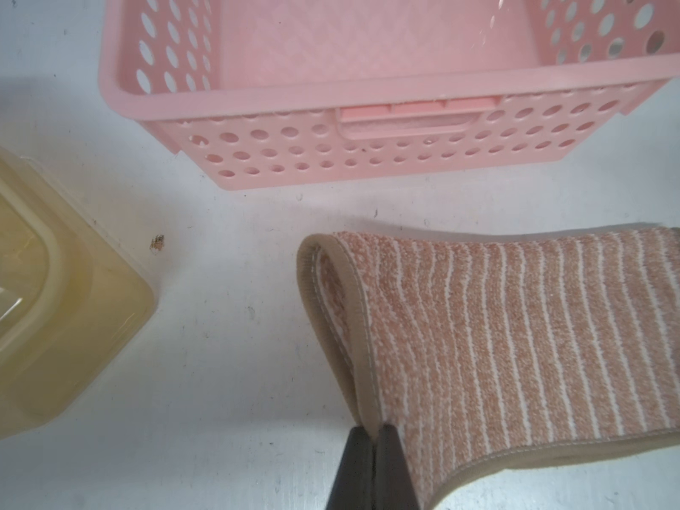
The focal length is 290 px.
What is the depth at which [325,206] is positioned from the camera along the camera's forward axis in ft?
0.631

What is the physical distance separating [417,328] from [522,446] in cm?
8.0

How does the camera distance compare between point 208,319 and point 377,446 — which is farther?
point 208,319

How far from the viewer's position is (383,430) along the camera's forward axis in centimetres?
8.4

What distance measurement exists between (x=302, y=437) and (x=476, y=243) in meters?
0.148

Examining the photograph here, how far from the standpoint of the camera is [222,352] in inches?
6.72

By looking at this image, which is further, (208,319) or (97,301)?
(208,319)

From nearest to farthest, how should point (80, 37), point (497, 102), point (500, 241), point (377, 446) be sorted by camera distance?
1. point (377, 446)
2. point (497, 102)
3. point (500, 241)
4. point (80, 37)

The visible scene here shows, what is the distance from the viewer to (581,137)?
0.575 ft

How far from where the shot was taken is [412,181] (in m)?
0.198

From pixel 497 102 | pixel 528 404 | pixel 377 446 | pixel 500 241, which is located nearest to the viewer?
pixel 377 446

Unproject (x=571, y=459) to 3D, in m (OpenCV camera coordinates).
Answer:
(0.126, 0.104, 0.154)

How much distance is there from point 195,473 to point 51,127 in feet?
0.810

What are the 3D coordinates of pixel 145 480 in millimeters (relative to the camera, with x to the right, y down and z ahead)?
(-108, 118, 155)

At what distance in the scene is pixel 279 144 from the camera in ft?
0.493

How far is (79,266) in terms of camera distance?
5.01 inches

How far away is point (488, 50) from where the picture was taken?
0.224 m

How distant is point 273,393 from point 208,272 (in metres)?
0.081

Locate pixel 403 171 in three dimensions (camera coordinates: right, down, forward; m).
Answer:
(0.042, -0.052, 0.193)

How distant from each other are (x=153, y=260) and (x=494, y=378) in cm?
21.6

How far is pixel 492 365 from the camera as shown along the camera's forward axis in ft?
0.524

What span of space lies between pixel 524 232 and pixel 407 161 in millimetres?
90
